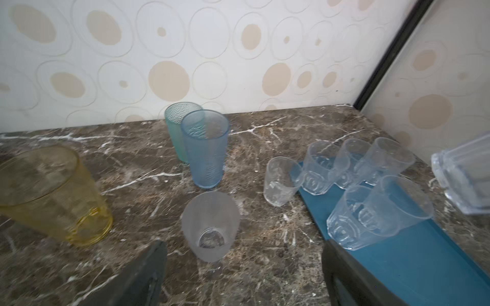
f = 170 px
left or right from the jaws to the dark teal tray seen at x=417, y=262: right
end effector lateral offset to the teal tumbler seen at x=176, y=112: 0.143m left
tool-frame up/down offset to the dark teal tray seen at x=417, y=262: 0.227m down
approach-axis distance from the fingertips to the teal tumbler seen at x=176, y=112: 0.303m
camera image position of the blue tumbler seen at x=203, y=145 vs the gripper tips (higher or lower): higher
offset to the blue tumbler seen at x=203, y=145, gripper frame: 0.064m left, 0.030m down, 0.191m forward
